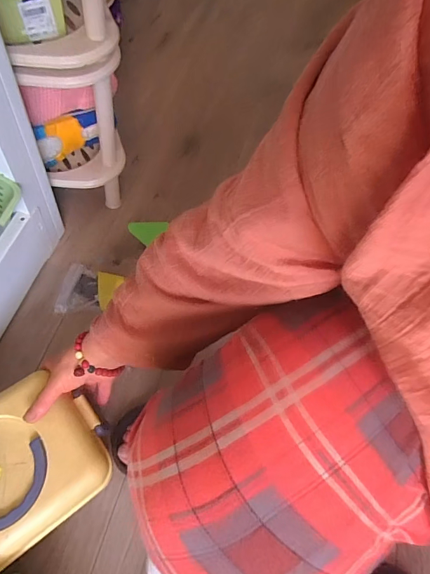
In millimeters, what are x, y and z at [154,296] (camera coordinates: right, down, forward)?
(-54, 8, 304)

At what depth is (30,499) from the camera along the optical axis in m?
0.374

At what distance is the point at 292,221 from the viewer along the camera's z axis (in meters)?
0.197

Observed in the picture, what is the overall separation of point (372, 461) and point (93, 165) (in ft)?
2.037

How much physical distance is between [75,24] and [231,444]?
64.3 centimetres

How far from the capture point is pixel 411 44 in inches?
4.72

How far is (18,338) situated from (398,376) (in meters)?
0.585

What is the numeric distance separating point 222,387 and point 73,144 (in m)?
0.616

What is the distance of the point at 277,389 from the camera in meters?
0.210

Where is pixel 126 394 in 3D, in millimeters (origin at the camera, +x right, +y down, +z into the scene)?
(-147, 173, 584)

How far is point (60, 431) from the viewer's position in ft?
1.346

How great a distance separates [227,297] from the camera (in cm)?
27.7

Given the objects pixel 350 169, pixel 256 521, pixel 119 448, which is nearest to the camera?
pixel 350 169

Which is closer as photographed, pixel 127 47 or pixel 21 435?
pixel 21 435

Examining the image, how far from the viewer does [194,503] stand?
178 millimetres

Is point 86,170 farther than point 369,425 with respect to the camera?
Yes

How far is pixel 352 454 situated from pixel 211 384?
79 mm

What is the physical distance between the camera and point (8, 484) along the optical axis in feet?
1.248

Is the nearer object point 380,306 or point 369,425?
point 380,306

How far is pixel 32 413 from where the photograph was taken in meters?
0.390

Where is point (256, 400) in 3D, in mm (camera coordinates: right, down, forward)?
(20, 61, 205)

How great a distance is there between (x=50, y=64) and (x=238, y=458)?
1.631 feet

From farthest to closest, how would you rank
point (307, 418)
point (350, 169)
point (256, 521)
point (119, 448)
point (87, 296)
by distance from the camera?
point (87, 296)
point (119, 448)
point (307, 418)
point (256, 521)
point (350, 169)
